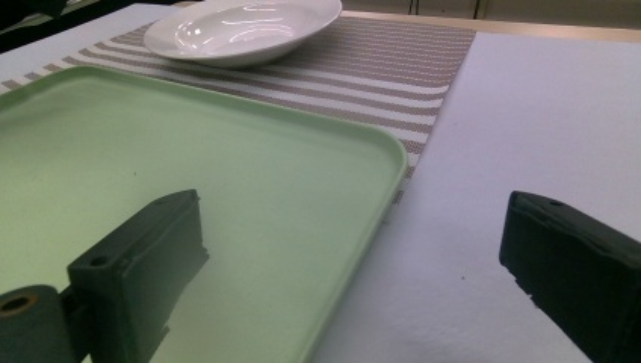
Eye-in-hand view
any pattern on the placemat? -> Yes, it has light and grayish-brown stripes.
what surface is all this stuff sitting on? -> It's sitting on a pale, whitish tabletop.
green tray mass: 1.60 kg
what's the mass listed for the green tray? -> 1.60 kg
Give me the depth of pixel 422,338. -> Estimated at 13.6 centimeters.
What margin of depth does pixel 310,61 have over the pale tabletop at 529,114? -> Around 8.8 centimeters, I think.
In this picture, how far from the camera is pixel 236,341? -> Estimated at 13.8 centimeters.
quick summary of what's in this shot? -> A gripper's two dark fingers are open over a table with a green tray, a white dish and a placemat.
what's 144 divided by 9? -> 16
